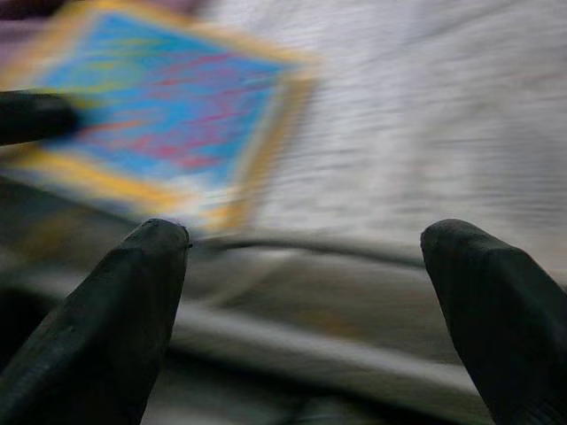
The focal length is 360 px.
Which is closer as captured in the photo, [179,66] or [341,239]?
[341,239]

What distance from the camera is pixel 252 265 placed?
20.9 centimetres

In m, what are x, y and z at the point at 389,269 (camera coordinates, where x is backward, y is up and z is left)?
(-0.189, -0.031, -0.055)

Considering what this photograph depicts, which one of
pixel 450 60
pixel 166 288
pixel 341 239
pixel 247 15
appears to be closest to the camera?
pixel 166 288

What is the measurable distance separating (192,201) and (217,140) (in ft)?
0.156

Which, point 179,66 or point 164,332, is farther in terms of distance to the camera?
point 179,66

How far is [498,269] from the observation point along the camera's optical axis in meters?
0.069

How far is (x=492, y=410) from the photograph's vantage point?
0.241 ft

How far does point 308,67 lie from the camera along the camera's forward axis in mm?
299

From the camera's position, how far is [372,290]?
0.194 metres

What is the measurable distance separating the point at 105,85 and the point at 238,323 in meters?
0.183

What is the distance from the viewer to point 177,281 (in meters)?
0.095

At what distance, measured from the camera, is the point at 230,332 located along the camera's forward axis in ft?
0.829

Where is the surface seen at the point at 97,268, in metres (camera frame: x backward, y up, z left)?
(-0.070, -0.011, 0.036)

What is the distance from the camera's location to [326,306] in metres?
0.209

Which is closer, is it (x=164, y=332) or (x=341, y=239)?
(x=164, y=332)

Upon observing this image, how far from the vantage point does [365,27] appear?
33.0 cm

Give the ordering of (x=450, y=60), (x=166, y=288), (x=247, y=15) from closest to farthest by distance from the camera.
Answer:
(x=166, y=288)
(x=450, y=60)
(x=247, y=15)

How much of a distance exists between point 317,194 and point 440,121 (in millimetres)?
104

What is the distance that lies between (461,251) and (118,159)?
0.680ft

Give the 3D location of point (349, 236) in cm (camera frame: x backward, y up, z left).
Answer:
(-20.1, -1.5, -3.7)

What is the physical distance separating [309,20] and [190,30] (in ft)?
0.407

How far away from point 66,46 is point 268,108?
0.492ft
